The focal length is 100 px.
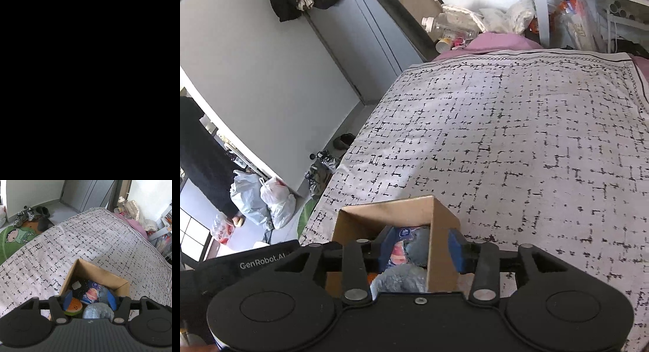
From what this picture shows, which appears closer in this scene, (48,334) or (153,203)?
(48,334)

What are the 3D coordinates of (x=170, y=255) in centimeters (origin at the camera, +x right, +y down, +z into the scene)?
(112.6, -15.2, 95.1)

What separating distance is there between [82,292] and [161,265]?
1.964 feet

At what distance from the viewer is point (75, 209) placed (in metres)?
1.349

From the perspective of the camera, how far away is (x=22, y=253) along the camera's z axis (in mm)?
279

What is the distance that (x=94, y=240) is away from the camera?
429 mm

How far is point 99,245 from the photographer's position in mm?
421

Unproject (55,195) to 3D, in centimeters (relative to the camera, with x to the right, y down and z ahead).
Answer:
(-48.9, -111.0, 121.1)

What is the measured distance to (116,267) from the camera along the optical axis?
0.386 metres

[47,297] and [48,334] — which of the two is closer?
[48,334]

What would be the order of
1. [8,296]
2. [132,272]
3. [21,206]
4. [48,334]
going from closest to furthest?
[48,334] < [8,296] < [132,272] < [21,206]

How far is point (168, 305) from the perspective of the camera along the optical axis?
1.261ft

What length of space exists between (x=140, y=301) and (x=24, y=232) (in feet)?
3.679

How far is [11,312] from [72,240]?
35.8 centimetres

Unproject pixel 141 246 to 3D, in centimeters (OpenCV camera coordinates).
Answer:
(35.5, -13.0, 55.2)

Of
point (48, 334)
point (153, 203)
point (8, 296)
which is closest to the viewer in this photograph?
point (48, 334)

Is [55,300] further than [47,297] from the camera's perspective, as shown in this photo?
No

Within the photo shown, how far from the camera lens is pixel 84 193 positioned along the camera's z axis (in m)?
1.107

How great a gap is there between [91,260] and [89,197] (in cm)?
118.7

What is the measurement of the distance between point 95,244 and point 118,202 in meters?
0.591

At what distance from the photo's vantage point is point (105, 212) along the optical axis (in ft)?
1.986

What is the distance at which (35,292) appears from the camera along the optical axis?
25.1 centimetres

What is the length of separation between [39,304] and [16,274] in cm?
23.5
